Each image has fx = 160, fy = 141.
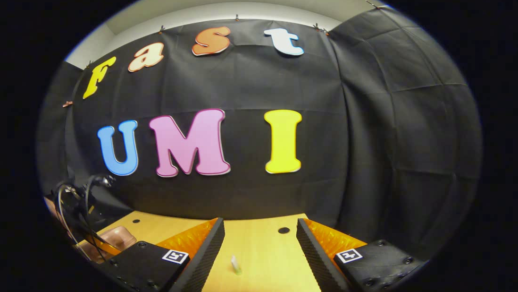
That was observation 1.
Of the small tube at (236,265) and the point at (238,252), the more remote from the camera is the point at (238,252).
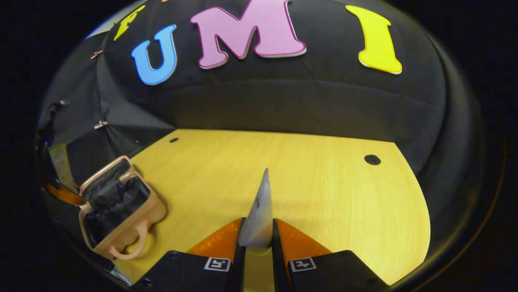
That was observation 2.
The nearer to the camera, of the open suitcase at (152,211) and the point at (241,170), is the open suitcase at (152,211).
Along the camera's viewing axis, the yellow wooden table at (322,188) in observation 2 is 32 cm out.
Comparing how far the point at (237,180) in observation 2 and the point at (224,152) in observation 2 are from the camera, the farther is the point at (224,152) in observation 2.
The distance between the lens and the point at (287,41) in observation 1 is 62 cm.
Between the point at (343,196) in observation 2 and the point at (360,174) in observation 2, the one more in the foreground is the point at (343,196) in observation 2.
